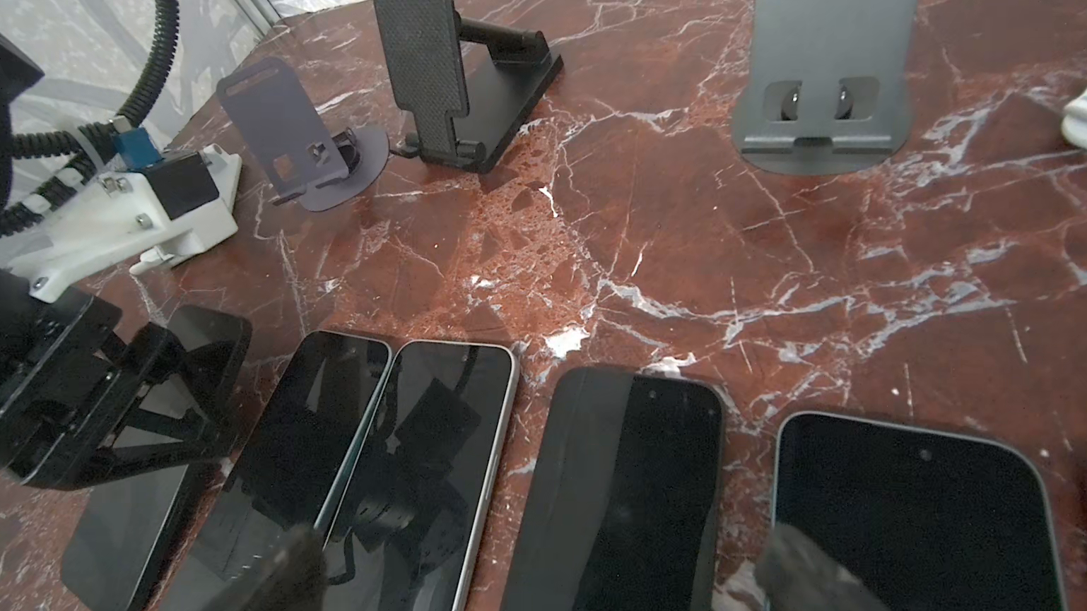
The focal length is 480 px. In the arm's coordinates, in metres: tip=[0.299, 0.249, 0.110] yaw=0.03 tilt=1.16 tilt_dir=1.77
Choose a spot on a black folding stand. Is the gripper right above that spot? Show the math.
Black folding stand: at (462, 137)
Spot straight below the gripper: (629, 601)
Error right in the picture: about -0.083 m
Error up in the picture: about 0.263 m
Picture right, in the arm's axes = (cos(yaw), sin(yaw)) = (cos(0.03), sin(0.03)) = (1.000, 0.030)
Picture up, in the arm's axes = (-sin(yaw), cos(yaw)) = (-0.030, 1.000)
Move = error right * picture right + error up * picture up = -0.083 * (1.000, 0.030) + 0.263 * (-0.030, 1.000) = (-0.091, 0.261) m
Target = tip + move = (0.299, 0.249) + (-0.091, 0.261) = (0.208, 0.510) m
Length of the move = sqrt((-0.091)^2 + 0.261^2) = 0.276 m
Lined up (within 0.02 m)? 0.276 >= 0.02, so no
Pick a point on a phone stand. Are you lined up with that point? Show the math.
Phone stand: at (321, 169)
Spot straight below the gripper: (629, 601)
Error right in the picture: about -0.186 m
Error up in the picture: about 0.251 m
Picture right, in the arm's axes = (cos(yaw), sin(yaw)) = (cos(0.03), sin(0.03)) = (1.000, 0.030)
Picture up, in the arm's axes = (-sin(yaw), cos(yaw)) = (-0.030, 1.000)
Move = error right * picture right + error up * picture up = -0.186 * (1.000, 0.030) + 0.251 * (-0.030, 1.000) = (-0.194, 0.245) m
Target = tip + move = (0.299, 0.249) + (-0.194, 0.245) = (0.105, 0.494) m
Length of the move = sqrt((-0.194)^2 + 0.245^2) = 0.313 m
Lined up (within 0.02 m)? 0.313 >= 0.02, so no
